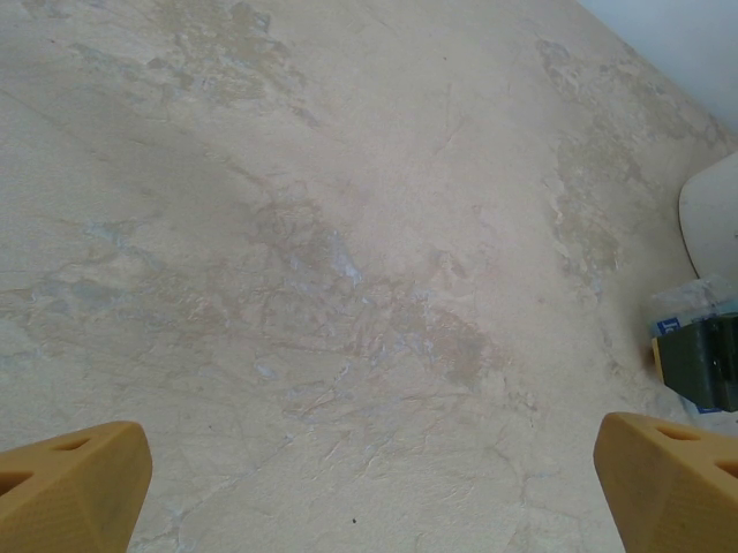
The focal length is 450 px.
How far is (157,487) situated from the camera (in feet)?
0.600

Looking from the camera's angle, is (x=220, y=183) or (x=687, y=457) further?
(x=220, y=183)

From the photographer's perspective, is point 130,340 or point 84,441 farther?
point 130,340

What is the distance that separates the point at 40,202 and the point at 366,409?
0.601 feet

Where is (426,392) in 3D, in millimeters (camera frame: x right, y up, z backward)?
(35, -68, -256)

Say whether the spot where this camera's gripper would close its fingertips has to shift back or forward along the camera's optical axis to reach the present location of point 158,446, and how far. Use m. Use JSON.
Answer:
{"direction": "forward", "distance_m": 0.095}

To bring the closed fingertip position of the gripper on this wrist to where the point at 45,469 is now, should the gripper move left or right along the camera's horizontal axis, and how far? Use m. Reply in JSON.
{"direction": "left", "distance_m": 0.053}

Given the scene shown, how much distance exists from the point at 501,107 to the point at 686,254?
24.9 cm

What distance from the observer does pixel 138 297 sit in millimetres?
205

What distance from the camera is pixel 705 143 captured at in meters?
0.575

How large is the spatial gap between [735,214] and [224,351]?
1.523 feet

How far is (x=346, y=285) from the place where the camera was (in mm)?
257

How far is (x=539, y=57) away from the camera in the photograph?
0.455 metres

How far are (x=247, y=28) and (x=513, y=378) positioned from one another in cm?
28.6

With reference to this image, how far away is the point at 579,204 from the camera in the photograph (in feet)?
1.291

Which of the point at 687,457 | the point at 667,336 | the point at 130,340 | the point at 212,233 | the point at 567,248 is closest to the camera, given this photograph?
the point at 687,457

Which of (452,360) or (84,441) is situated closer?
(84,441)

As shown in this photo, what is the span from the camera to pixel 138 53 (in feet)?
0.815

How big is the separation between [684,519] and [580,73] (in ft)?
1.717

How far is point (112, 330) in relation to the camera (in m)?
0.196

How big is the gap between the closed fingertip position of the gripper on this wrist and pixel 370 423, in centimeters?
14.8

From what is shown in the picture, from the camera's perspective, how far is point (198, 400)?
0.202 metres

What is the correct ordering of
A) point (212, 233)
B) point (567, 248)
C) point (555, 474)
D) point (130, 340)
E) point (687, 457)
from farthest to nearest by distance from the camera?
point (567, 248) > point (555, 474) > point (212, 233) > point (130, 340) > point (687, 457)

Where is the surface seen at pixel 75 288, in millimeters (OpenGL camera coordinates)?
(-126, -7, -195)

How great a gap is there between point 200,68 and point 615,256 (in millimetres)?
357

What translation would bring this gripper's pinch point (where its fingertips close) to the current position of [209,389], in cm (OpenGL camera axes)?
(-7.2, -1.9, -11.1)

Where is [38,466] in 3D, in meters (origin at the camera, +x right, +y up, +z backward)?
(-0.054, -0.032, -0.073)
